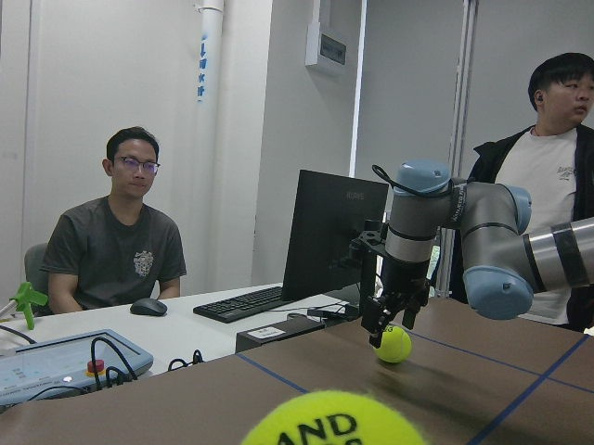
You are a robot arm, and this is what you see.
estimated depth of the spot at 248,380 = 0.7 meters.
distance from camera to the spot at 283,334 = 1.0 meters.
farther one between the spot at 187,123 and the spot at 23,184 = The spot at 187,123.
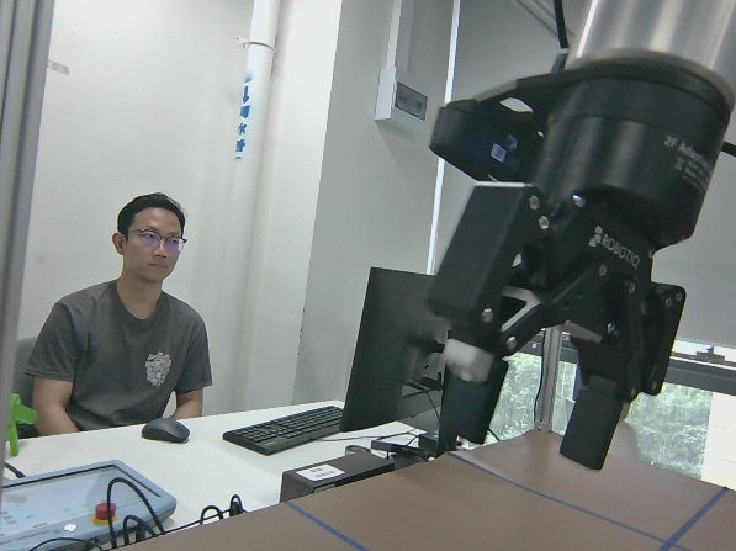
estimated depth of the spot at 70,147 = 2.2 meters.
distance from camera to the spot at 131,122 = 2.3 meters.
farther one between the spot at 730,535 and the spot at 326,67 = The spot at 326,67.
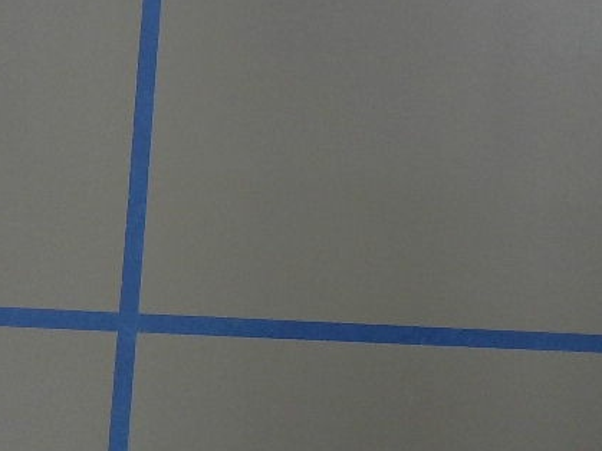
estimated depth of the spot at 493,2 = 0.4 meters.
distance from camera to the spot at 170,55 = 0.4 meters.
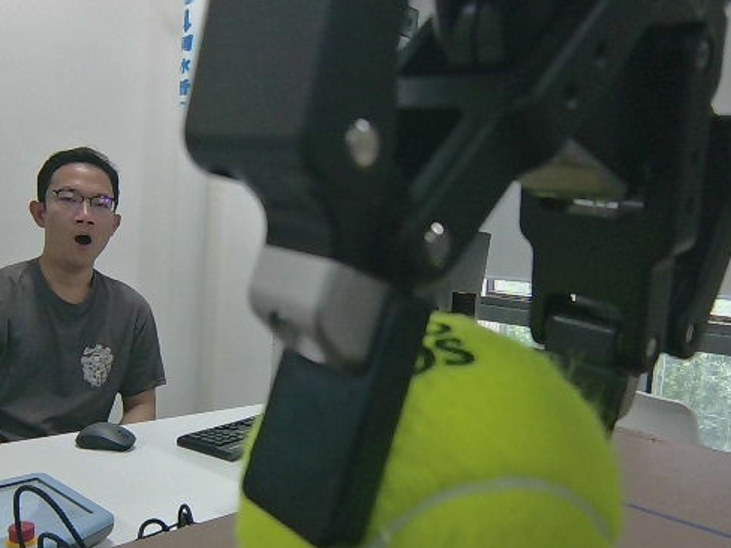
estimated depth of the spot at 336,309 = 0.1 meters.
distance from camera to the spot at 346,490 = 0.1 meters.
